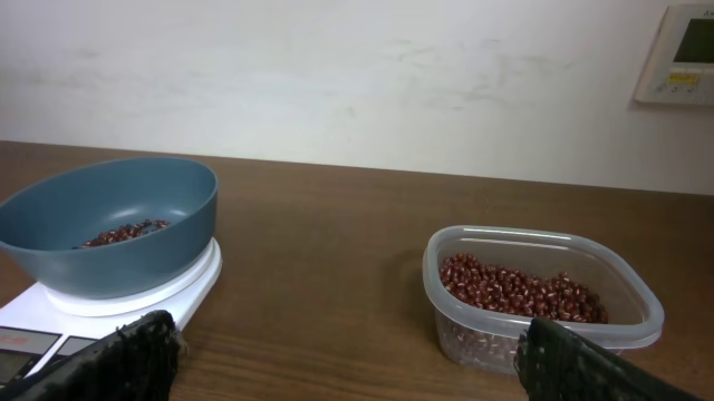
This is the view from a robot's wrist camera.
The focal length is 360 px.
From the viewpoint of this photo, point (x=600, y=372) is 0.07 m away.
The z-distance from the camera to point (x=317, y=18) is 0.53 m.
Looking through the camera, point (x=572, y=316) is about 0.29 m away.
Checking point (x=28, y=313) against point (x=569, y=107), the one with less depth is point (x=28, y=313).
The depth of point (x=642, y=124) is 0.54 m.
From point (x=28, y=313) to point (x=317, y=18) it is 0.49 m.
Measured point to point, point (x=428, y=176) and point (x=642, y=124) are 0.32 m apart.
